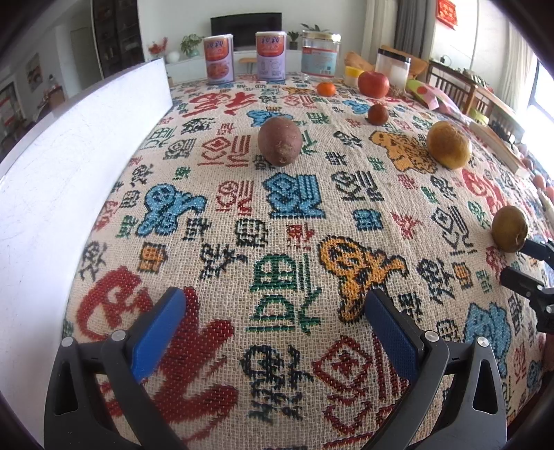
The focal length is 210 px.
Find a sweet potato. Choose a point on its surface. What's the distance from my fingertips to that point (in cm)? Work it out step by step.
Where the fingertips would meet: pixel (273, 284), depth: about 13.1 cm
Sweet potato: pixel (279, 141), depth: about 15.8 cm
Ahead = object depth - fingertip depth = 15.8 - 13.1 = 2.7 cm
Right of the fingertips: about 0.5 cm
Down from the fingertips: about -10.3 cm
Distance = sqrt(ahead^2 + right^2 + down^2) = sqrt(2.7^2 + 0.5^2 + (-10.3)^2) = 10.7 cm
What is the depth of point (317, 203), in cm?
15.8
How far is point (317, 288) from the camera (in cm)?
11.8
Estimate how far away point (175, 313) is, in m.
0.10
